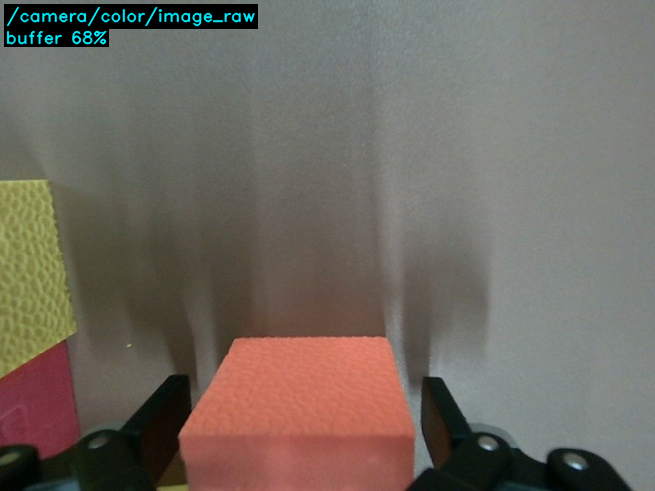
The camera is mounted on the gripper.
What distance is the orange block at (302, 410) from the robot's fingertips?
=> The fingertips are 6.0 cm from the orange block at (302, 410).
